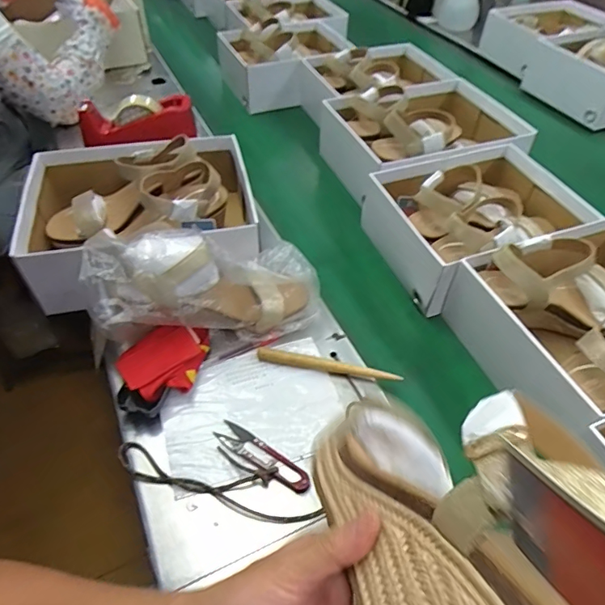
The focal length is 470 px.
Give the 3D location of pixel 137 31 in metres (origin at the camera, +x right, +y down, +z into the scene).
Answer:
(-0.385, -0.632, 1.083)

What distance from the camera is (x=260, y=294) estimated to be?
57.5 cm

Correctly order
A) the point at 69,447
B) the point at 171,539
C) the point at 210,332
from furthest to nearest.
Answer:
the point at 69,447 → the point at 210,332 → the point at 171,539

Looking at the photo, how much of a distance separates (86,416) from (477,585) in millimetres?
1553

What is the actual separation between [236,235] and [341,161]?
30.8cm

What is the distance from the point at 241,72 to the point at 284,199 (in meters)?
0.350

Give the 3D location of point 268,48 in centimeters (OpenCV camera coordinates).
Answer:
(-7.4, -54.6, 100.1)

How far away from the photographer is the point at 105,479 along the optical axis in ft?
4.990

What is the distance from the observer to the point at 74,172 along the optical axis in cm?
73.3

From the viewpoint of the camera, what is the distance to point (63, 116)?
3.183 feet

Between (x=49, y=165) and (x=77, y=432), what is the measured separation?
1073 mm

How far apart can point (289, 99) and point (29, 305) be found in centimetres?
94.4

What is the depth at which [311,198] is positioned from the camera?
89.7cm

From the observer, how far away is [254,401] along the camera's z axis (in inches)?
21.91

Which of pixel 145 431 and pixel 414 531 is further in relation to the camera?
pixel 145 431

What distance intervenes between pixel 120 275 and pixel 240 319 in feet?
0.505

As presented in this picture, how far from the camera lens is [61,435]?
5.008 ft

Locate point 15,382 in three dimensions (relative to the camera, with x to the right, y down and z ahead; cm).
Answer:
(-93.4, 26.2, 151.4)

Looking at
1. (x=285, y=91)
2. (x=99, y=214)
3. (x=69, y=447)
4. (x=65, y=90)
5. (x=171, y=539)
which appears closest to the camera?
(x=171, y=539)

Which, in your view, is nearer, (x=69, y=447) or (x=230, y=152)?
(x=230, y=152)

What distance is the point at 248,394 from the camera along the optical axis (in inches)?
22.09

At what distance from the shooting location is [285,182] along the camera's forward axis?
910 mm

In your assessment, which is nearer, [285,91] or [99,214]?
[99,214]
